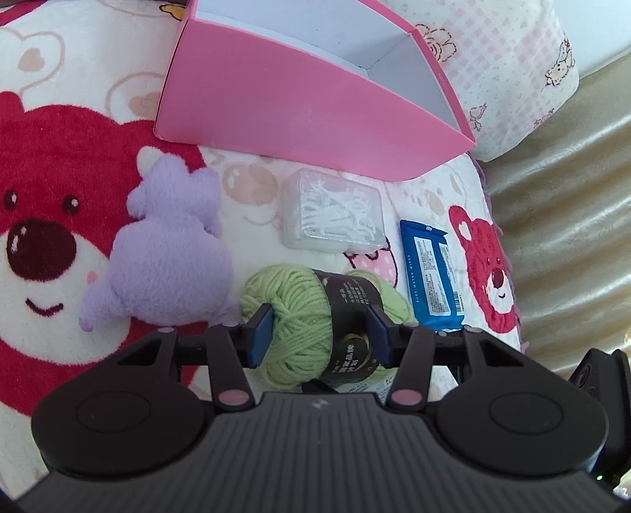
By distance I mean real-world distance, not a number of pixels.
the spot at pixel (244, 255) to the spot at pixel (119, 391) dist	15.4 centimetres
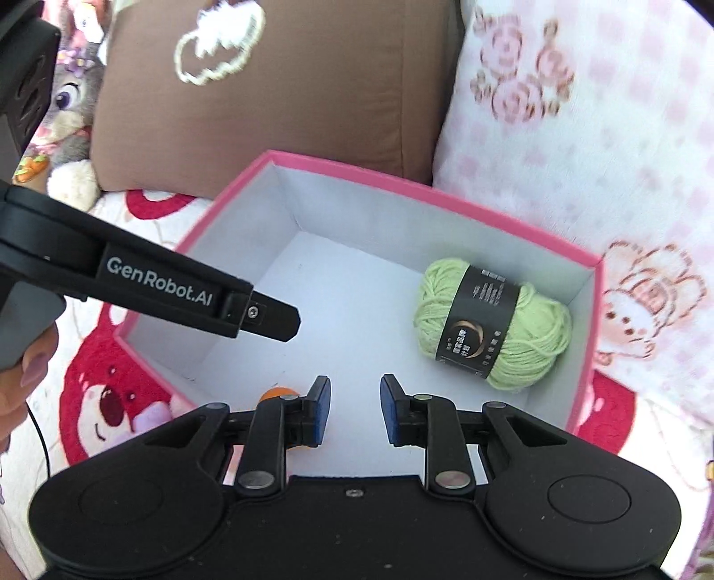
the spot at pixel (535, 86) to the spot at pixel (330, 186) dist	19.0 centimetres
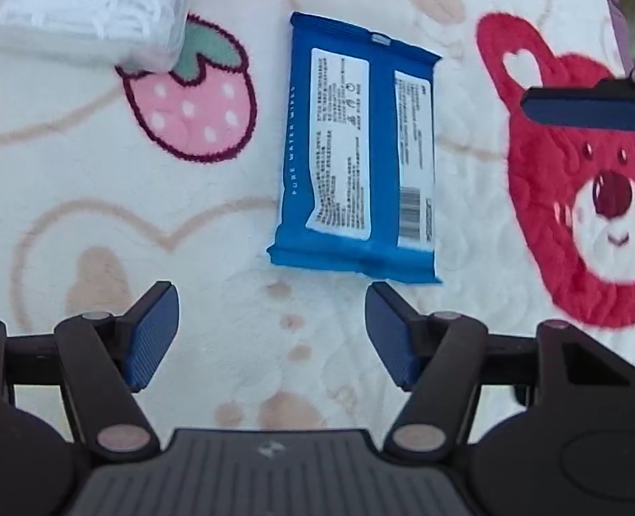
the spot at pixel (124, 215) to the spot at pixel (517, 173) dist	22.0 centimetres
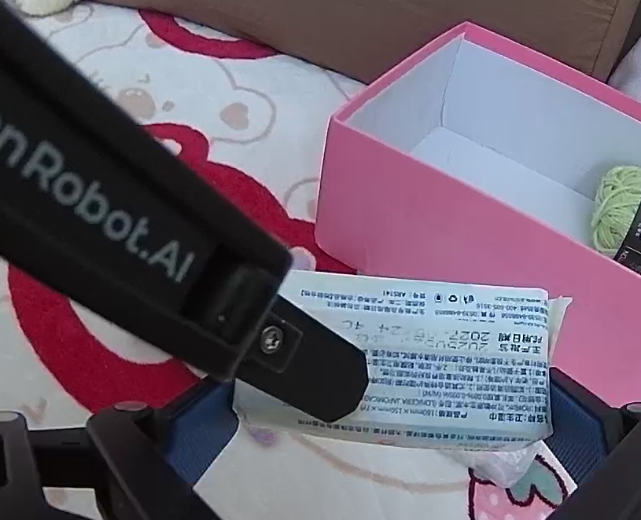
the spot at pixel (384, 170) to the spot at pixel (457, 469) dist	17.5 centimetres
